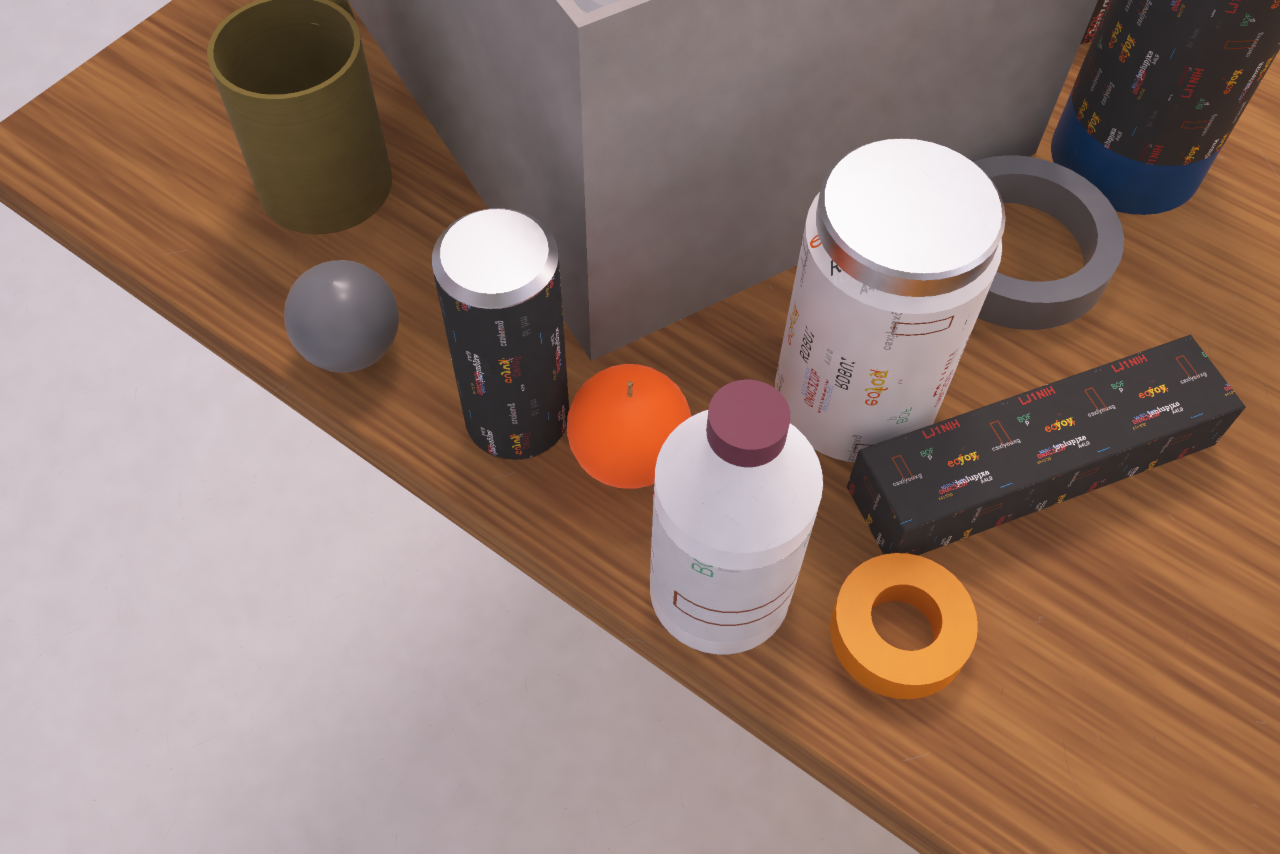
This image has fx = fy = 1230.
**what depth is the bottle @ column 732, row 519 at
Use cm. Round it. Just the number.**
46

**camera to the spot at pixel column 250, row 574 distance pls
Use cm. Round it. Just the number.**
155

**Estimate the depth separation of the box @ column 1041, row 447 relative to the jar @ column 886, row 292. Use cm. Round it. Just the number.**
8

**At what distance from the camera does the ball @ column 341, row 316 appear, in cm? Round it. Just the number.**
59

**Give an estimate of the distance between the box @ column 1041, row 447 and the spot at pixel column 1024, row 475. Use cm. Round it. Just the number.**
2

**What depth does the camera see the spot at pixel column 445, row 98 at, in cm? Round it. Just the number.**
68

